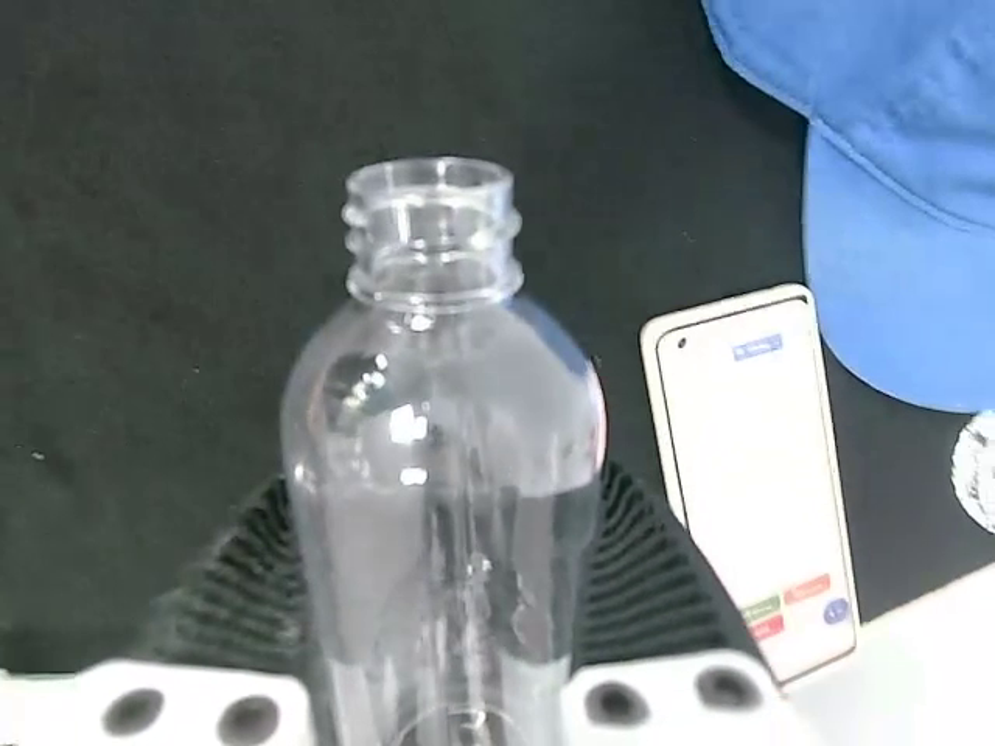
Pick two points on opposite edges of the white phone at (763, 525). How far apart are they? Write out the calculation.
Actual size ≈ 15.5 cm
Edges: (722, 300), (791, 679)
Apparent size = √((791 - 722)² + (679 - 300)²) = 385 px
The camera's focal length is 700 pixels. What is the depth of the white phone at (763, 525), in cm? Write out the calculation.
Depth = focal length · actual size / apparent size = 700 · 15.5 / 385 = 28.2 cm
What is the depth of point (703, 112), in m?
0.26
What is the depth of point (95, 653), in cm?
21.1
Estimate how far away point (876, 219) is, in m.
0.28
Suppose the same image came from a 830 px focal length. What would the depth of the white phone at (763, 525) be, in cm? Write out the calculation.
Depth = focal length · actual size / apparent size = 830 · 15.5 / 385 = 33.4 cm
